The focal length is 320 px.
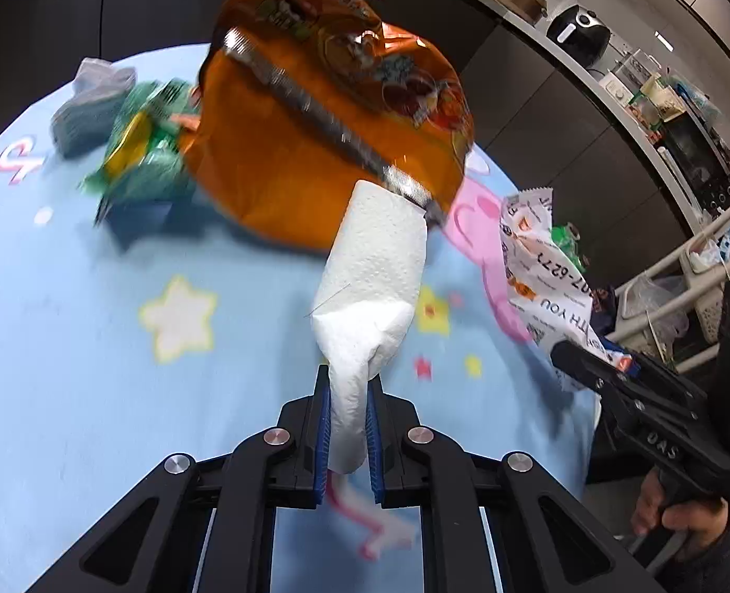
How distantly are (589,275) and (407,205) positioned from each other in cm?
139.9

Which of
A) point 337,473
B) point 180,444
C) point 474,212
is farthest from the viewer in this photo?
point 474,212

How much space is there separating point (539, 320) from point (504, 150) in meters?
1.317

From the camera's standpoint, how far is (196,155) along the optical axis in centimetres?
11.3

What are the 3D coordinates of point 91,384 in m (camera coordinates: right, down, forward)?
(-0.114, 0.037, 0.095)

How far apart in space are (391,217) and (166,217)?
117mm

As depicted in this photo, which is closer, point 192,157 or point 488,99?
point 192,157

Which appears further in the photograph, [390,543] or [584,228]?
[584,228]

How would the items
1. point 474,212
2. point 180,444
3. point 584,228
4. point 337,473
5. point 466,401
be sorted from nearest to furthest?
point 180,444 < point 337,473 < point 466,401 < point 474,212 < point 584,228

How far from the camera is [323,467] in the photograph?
0.230 ft

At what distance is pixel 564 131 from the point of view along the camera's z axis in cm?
96.7

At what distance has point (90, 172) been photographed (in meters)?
0.130

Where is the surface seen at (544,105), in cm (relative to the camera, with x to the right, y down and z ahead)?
(72.7, -75.9, 97.2)

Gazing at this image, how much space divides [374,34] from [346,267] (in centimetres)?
10.9

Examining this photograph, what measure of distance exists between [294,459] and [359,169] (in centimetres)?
13.1

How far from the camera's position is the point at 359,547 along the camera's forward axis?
0.369 feet

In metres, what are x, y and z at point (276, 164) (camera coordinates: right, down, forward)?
(-0.039, -0.059, 0.133)

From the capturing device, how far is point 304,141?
0.435ft

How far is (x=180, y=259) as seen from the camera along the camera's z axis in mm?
138

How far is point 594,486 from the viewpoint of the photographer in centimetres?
18.0

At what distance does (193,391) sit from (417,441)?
0.095 m

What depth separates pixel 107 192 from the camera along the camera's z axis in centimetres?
10.0

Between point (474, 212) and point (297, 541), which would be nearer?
point (297, 541)
